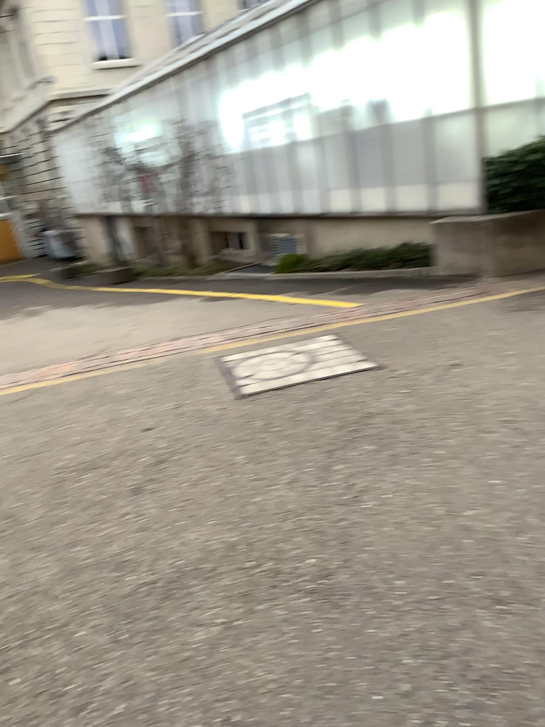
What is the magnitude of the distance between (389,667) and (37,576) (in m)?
1.56

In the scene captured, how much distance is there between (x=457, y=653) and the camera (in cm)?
188

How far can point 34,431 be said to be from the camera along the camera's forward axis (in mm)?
4250

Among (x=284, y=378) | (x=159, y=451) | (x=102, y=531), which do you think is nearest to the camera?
(x=102, y=531)

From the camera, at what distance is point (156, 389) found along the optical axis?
4734mm

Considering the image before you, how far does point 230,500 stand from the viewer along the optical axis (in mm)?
2982

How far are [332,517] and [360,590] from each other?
515mm

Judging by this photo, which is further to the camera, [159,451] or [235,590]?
[159,451]

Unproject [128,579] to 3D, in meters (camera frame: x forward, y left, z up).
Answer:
(2.47, 0.59, -0.92)

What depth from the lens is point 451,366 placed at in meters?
4.39

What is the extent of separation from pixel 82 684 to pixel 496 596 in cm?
144

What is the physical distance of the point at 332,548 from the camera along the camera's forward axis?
249 cm

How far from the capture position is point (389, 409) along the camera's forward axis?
3.78 metres

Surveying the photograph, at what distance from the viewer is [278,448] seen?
136 inches

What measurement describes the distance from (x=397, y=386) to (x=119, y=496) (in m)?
2.01

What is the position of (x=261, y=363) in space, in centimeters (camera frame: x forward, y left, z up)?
(497, 8, -7)

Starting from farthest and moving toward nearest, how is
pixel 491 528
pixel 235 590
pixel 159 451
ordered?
pixel 159 451, pixel 491 528, pixel 235 590

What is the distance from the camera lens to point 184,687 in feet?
6.26

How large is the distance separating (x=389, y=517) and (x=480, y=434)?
0.93m

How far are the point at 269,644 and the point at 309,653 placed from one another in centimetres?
14

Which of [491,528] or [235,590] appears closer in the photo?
[235,590]

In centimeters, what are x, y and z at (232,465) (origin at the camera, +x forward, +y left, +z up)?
(333, 21, -61)
